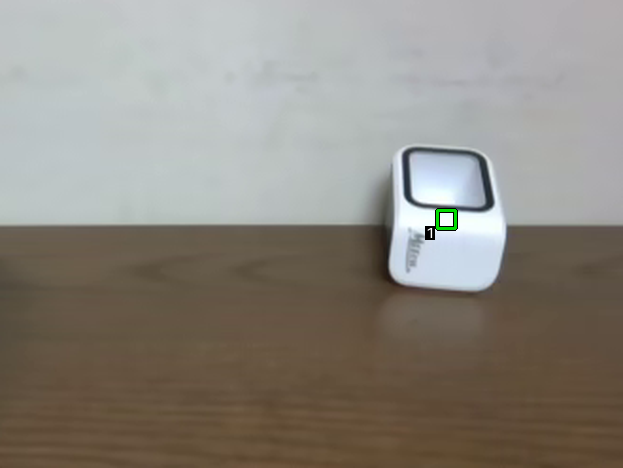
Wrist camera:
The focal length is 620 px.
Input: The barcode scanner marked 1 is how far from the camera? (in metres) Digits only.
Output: 0.488
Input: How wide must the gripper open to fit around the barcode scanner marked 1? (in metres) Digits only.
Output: 0.092
